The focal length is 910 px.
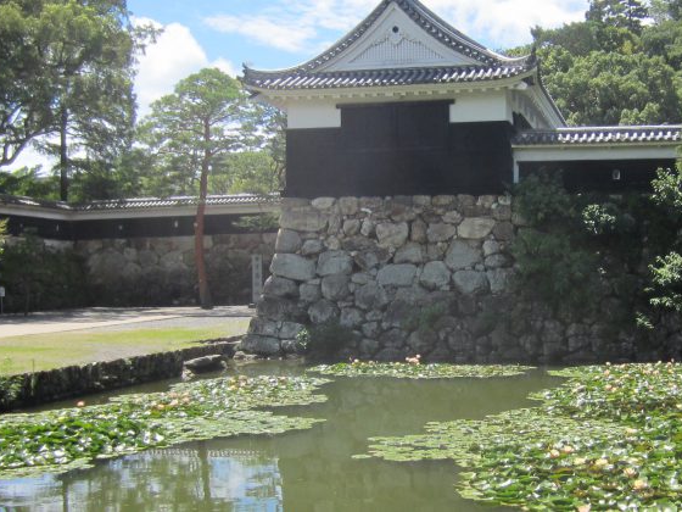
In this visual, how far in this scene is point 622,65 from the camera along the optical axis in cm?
2814

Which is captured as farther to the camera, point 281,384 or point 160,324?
point 160,324

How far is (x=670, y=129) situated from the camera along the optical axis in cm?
1599

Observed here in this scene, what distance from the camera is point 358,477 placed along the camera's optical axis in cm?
724

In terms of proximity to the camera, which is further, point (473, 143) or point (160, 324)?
point (160, 324)

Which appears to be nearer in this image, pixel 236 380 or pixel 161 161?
pixel 236 380

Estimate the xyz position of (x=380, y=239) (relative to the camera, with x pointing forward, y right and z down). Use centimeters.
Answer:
(1709, 76, -31)

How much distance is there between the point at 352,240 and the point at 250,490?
10.6m

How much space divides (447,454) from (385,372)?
650 cm

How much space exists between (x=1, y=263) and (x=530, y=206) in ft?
48.5

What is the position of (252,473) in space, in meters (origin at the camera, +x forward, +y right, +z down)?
(7.54, -0.70, 1.76)

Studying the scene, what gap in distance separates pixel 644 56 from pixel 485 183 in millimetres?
14617

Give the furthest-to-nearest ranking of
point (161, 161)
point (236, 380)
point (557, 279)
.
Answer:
point (161, 161) > point (557, 279) > point (236, 380)

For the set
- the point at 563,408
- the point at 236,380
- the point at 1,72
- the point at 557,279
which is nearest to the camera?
the point at 563,408

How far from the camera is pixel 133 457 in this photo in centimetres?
831

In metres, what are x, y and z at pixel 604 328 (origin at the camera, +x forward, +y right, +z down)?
(15.03, 4.50, 1.24)

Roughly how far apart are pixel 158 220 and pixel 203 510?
2185 cm

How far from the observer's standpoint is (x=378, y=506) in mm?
6325

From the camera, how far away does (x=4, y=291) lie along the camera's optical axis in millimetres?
23524

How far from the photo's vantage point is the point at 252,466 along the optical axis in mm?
7829

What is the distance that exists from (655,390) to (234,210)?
60.6 ft

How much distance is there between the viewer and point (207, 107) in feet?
90.6

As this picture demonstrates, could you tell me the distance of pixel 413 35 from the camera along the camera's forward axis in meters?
17.3
